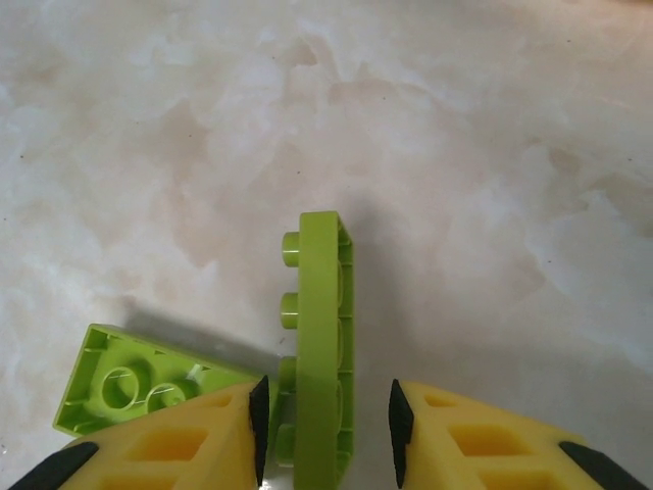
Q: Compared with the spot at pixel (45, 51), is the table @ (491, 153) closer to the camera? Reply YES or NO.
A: YES
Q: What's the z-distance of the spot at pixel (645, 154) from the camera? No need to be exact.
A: 12 centimeters
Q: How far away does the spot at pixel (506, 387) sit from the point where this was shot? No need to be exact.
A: 11 centimeters
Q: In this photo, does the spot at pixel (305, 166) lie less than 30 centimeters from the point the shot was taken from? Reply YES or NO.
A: YES
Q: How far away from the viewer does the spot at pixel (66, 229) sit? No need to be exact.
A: 15 centimeters
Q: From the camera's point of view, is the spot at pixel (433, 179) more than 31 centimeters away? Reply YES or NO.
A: NO
